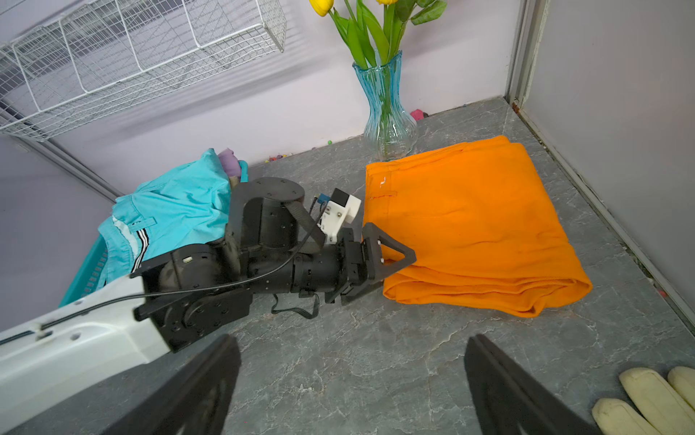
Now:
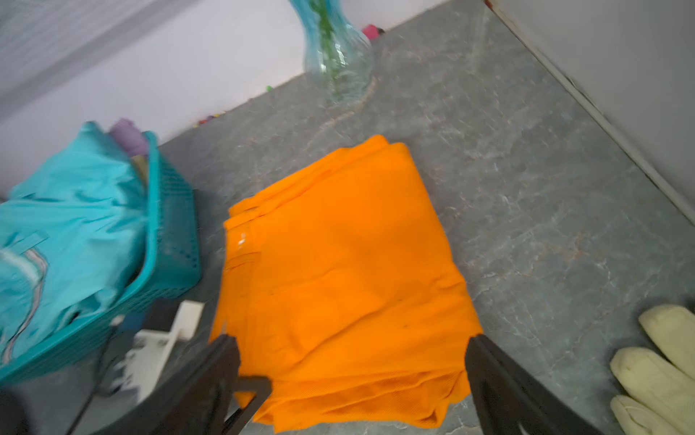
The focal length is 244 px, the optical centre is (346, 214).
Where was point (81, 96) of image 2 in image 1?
[194, 128]
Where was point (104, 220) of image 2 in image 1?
[202, 218]
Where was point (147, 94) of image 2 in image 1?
[240, 133]
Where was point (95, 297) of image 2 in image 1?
hidden
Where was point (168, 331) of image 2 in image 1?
moved
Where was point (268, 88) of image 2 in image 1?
[329, 142]
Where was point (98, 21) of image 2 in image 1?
[226, 83]
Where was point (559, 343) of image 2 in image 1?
[551, 385]
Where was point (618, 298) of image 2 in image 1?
[606, 357]
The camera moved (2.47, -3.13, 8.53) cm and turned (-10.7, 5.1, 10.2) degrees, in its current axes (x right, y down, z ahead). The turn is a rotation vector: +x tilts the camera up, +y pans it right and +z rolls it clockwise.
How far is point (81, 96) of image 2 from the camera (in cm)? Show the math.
Match in image 1: (194, 128)
Lens distortion: small, but non-square pixels can throw off triangulation
Depth by eye ≈ 47.9 cm
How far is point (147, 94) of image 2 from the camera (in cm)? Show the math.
Match in image 1: (240, 133)
Lens distortion: small, but non-square pixels can throw off triangulation
Depth by eye ≈ 50.0 cm
